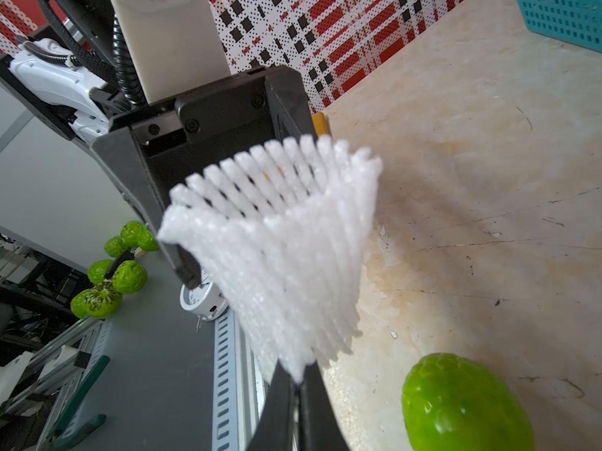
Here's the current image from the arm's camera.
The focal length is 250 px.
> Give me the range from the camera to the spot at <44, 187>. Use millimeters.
I'd say 672 mm.
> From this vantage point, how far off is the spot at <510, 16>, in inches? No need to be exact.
Looks like 18 in.
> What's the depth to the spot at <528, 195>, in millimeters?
Estimated at 277 mm.
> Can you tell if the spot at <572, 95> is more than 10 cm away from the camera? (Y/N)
Y
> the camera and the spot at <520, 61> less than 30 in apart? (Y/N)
Y
